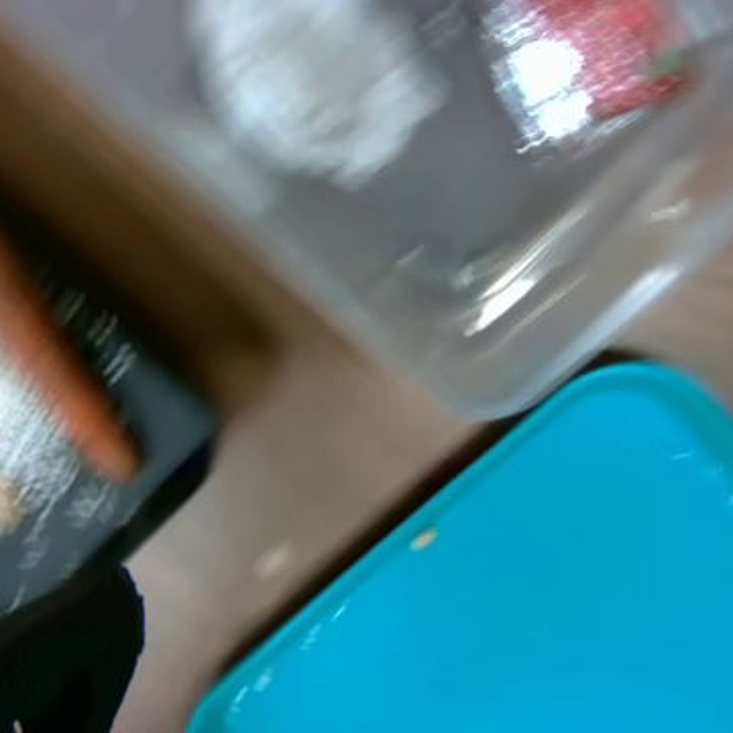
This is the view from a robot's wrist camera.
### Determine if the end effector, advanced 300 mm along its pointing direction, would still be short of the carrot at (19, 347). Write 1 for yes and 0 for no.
0

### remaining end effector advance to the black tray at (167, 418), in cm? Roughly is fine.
17 cm

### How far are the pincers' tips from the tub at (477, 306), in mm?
194 mm

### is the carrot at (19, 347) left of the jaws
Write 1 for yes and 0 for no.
1

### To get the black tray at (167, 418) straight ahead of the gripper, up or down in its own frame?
down

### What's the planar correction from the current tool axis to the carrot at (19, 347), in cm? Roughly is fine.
left 17 cm; down 3 cm

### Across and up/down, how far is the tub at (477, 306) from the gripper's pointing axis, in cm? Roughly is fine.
right 1 cm; down 3 cm

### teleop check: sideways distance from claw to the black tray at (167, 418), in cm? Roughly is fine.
left 12 cm

